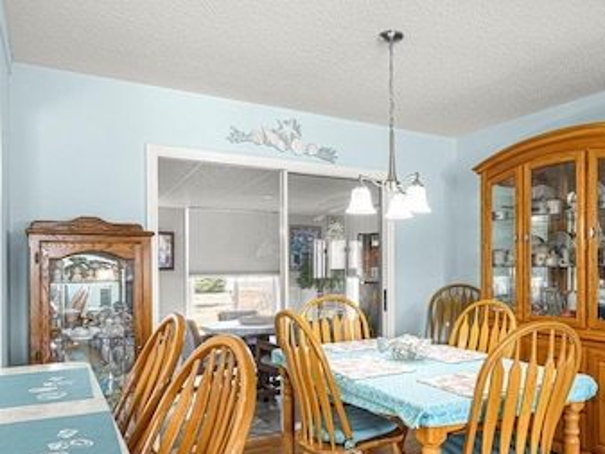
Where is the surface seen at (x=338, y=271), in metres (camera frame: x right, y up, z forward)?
(0.32, -0.38, 4.61)

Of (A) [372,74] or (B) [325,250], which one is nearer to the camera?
(A) [372,74]

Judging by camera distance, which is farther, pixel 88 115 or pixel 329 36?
pixel 88 115

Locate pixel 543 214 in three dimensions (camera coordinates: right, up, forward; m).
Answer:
(1.57, 0.08, 3.42)

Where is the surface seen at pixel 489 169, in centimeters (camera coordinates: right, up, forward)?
(135, 41, 385)

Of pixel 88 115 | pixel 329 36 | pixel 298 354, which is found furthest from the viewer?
pixel 88 115

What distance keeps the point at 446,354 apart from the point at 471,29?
1698 millimetres

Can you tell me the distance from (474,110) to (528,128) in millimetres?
481

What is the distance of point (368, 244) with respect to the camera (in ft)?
15.5

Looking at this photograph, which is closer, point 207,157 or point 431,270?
point 207,157

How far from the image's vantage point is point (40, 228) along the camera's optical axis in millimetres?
3238

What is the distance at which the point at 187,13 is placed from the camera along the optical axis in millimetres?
2764

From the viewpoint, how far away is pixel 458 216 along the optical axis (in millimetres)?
4851

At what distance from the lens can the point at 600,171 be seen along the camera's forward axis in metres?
3.01

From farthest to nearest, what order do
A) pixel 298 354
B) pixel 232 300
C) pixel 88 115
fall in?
pixel 232 300 → pixel 88 115 → pixel 298 354

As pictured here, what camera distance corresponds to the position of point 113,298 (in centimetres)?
346

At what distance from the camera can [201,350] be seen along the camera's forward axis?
60.7 inches

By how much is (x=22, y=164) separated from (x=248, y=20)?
5.58 feet

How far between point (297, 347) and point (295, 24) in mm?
1553

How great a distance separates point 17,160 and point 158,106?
90 cm

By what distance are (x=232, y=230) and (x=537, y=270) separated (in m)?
2.31

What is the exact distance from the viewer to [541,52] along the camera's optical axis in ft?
9.75

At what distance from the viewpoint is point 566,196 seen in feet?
10.6
